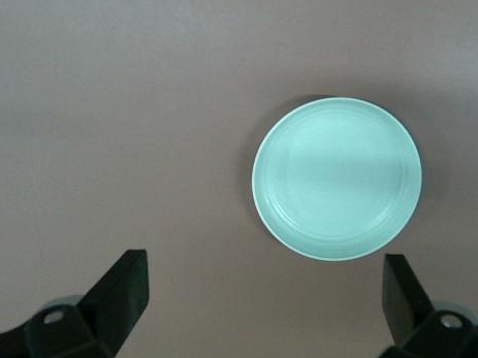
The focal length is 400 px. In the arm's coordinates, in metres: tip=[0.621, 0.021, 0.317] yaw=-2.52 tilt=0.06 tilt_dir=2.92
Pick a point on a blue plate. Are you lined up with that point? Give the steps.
Blue plate: pixel (337, 173)
Where the gripper would land: (271, 141)
Offset right in the image ≈ 0.079 m
Offset up in the image ≈ -0.046 m
Image right, in the arm's axes = (cos(yaw), sin(yaw)) = (cos(-2.52), sin(-2.52)) = (-0.813, -0.582)
Image up, in the arm's axes = (-sin(yaw), cos(yaw)) = (0.582, -0.813)
Move = offset right × image right + offset up × image up = 0.079 × (-0.813, -0.582) + (-0.046) × (0.582, -0.813) = (-0.091, -0.009) m
Target = tip + move = (0.621, 0.021) + (-0.091, -0.009) = (0.530, 0.012) m
Distance to move = √((-0.091)² + (-0.009)²) = 0.091 m
Lined up (within 0.02 m)? 0.091 ≥ 0.02, so no
